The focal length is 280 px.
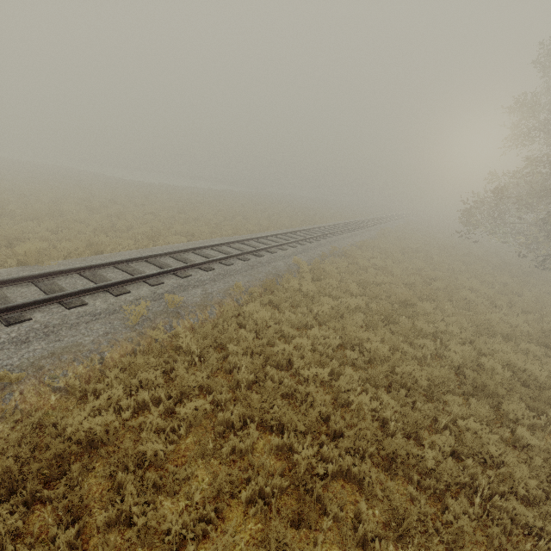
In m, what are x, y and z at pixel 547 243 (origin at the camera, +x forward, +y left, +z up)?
(16.59, -16.41, 1.94)

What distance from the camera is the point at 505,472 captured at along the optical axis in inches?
171

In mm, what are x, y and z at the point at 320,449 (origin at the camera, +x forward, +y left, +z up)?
(4789, -786, -3031)

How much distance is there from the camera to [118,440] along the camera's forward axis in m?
4.42

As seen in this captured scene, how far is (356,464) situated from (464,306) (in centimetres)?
1011

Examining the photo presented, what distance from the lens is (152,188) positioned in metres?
32.2

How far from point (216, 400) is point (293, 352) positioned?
7.36 feet

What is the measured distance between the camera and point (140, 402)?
4.90 m

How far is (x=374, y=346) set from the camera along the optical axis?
23.3ft

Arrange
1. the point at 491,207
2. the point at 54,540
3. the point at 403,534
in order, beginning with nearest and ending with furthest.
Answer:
the point at 54,540 → the point at 403,534 → the point at 491,207

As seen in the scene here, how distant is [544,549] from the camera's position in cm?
360

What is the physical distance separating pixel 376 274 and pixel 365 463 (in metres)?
10.7

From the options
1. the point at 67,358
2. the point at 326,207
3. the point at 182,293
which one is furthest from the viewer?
the point at 326,207

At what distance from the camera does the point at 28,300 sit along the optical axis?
607cm

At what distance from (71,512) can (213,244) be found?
1030 cm

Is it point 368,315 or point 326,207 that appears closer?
point 368,315

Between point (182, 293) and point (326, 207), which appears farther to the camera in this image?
point (326, 207)

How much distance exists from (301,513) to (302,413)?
1915mm

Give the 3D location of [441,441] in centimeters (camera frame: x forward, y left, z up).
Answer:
(478, -288, -288)

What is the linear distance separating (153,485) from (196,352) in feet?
7.83

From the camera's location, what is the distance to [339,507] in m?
3.65

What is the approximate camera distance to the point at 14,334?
5.39 m

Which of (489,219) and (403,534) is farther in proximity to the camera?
(489,219)
